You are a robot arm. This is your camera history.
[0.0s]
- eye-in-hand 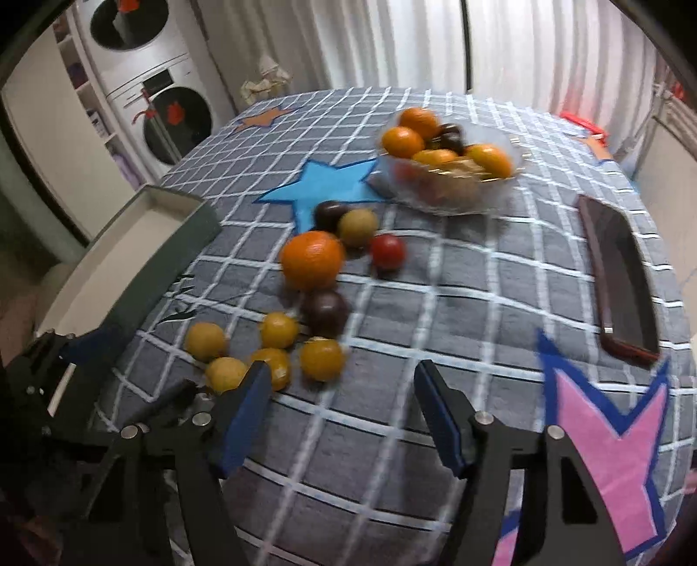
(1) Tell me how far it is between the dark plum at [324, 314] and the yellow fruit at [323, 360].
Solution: 0.024 meters
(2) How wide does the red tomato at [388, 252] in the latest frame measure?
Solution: 0.022 meters
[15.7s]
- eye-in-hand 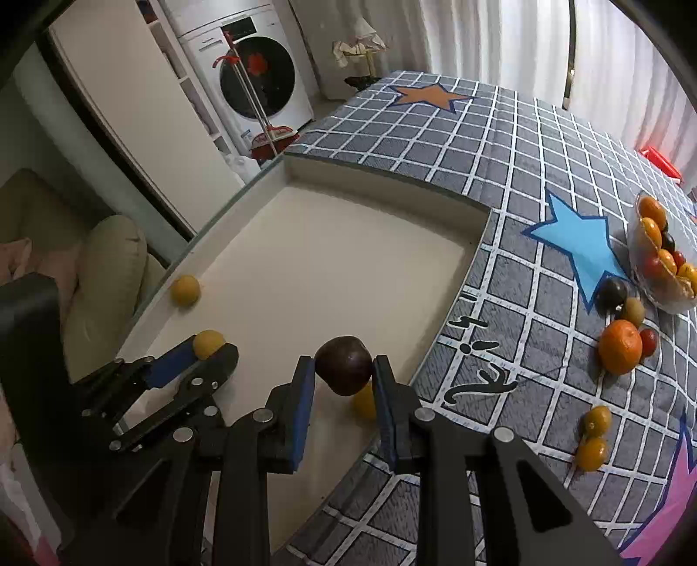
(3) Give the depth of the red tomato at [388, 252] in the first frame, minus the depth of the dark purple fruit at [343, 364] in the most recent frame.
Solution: 0.042 meters
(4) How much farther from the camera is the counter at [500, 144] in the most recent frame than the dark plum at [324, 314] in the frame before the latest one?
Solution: 0.102 meters
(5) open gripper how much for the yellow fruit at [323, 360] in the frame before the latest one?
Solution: 0.023 meters
